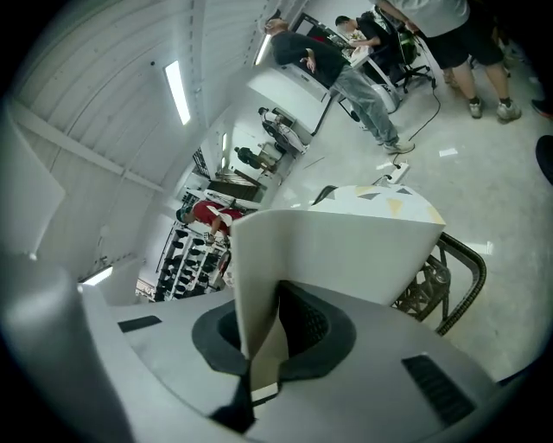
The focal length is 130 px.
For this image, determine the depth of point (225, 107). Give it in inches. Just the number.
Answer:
128.4
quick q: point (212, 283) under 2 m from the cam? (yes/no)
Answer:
no
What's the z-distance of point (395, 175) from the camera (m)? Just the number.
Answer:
0.881
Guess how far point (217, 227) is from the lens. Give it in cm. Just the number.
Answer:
156.7
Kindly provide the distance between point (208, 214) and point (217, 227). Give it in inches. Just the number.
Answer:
8.1
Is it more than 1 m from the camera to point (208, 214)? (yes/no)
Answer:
yes
